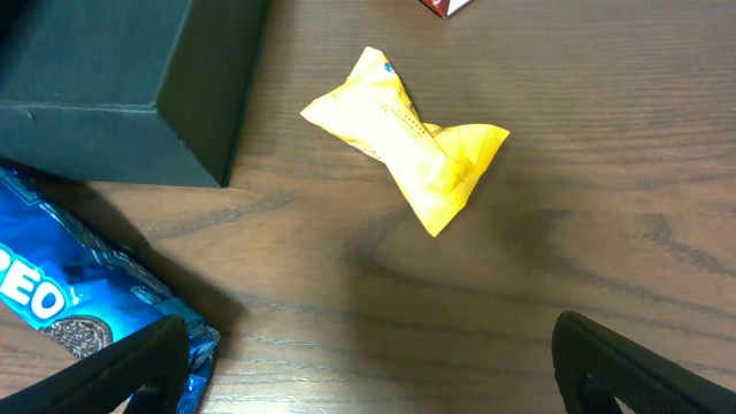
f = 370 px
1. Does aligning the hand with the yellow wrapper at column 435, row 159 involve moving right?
Yes
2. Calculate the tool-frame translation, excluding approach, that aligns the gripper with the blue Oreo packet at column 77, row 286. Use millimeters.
128 millimeters to the left, then 30 millimeters down
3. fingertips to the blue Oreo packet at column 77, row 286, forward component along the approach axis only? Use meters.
Approximately 0.062 meters
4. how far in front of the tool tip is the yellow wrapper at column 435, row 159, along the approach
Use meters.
Approximately 0.106 meters
